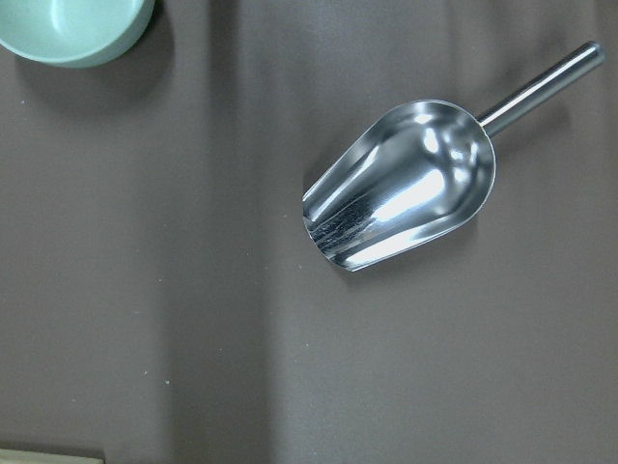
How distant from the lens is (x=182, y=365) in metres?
0.361

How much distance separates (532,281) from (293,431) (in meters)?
0.223

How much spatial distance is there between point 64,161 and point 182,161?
0.099m

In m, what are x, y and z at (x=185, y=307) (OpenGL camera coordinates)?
(-0.101, -0.063, -0.362)

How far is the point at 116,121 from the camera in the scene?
367 millimetres

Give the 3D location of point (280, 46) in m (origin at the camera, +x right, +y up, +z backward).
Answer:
(-0.024, 0.149, -0.363)

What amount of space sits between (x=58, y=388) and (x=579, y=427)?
41.7 cm

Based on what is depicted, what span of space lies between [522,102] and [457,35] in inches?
3.45

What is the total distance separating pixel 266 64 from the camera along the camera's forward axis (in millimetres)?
363

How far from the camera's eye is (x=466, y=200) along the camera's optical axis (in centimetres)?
32.1

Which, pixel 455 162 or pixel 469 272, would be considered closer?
pixel 455 162

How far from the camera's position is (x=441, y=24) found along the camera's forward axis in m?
0.358

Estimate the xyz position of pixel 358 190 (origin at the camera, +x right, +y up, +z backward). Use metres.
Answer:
(0.037, 0.030, -0.337)

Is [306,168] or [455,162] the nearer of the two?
[455,162]

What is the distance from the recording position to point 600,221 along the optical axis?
34.9 cm

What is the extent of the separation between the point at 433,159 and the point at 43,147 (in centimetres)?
31.5

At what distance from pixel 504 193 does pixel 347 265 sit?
0.137m

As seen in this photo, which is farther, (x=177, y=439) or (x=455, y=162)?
(x=177, y=439)

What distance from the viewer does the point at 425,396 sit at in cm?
35.2

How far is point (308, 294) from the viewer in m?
0.358

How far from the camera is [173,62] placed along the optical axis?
0.367 m
